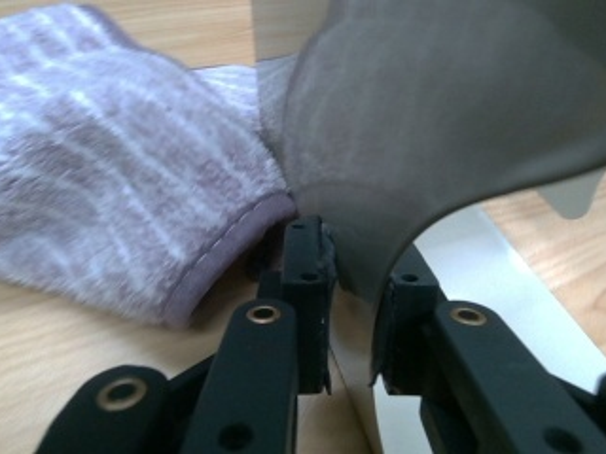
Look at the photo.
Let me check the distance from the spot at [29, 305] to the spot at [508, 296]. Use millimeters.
The distance separating the spot at [29, 305] and the spot at [508, 296] is roughly 168 mm.
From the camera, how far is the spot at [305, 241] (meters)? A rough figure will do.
Looking through the camera, the spot at [305, 241] is about 0.09 m away.
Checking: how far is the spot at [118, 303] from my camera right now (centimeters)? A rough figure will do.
Looking through the camera, the spot at [118, 303] is about 13 cm away.
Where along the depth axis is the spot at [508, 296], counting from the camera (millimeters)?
The distance from the camera to the spot at [508, 296] is 148 mm.
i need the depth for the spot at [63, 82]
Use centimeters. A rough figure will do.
From the lens, the spot at [63, 82] is about 14 cm away.
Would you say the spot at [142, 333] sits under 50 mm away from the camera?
No.
